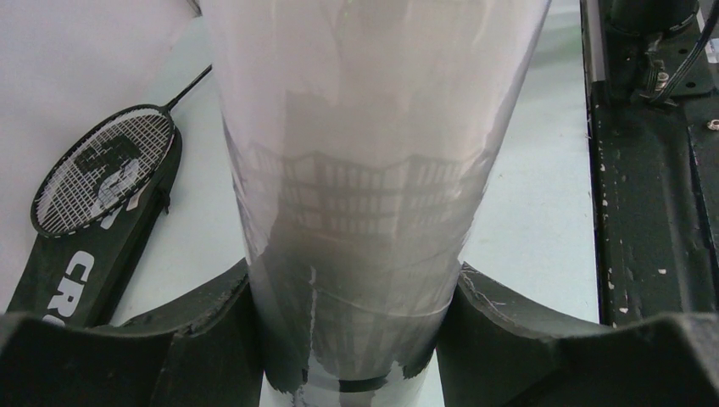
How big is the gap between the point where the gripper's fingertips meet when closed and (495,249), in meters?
0.187

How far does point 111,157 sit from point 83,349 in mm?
618

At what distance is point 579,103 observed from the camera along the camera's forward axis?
13.29 inches

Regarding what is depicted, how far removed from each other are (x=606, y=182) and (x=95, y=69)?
2.511 ft

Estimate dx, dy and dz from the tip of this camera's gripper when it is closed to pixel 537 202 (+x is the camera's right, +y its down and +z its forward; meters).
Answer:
(0.150, -0.019, 0.156)

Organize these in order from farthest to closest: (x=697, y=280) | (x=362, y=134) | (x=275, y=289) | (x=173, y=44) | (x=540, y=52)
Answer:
(x=173, y=44)
(x=540, y=52)
(x=697, y=280)
(x=275, y=289)
(x=362, y=134)

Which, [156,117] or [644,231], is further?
[156,117]

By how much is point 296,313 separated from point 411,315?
0.084 ft

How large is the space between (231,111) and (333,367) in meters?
0.063

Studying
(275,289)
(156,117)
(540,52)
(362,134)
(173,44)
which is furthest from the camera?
(173,44)

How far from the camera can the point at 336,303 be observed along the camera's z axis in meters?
0.073

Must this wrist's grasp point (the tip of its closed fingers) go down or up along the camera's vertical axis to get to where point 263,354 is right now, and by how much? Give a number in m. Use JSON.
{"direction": "down", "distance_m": 0.025}

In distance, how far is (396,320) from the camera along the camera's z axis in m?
0.080

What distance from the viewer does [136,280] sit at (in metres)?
0.425

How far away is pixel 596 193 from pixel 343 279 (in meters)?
0.297

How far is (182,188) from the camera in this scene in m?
0.481

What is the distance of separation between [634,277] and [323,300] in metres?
0.268

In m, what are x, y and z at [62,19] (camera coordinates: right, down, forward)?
(-0.479, -0.296, 0.577)

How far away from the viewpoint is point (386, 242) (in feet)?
0.212

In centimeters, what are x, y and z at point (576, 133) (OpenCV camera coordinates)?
(19.2, -6.3, 32.3)

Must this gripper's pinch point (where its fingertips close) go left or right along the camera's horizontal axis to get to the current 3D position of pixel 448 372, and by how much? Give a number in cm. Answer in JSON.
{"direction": "right", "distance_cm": 2.8}

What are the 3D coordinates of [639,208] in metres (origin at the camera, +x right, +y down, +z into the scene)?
(0.209, 0.003, 0.272)

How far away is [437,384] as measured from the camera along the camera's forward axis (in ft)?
0.867

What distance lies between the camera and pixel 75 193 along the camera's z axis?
1.745ft

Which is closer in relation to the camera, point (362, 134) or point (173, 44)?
point (362, 134)

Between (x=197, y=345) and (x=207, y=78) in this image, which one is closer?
(x=197, y=345)

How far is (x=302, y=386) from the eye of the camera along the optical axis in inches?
3.84
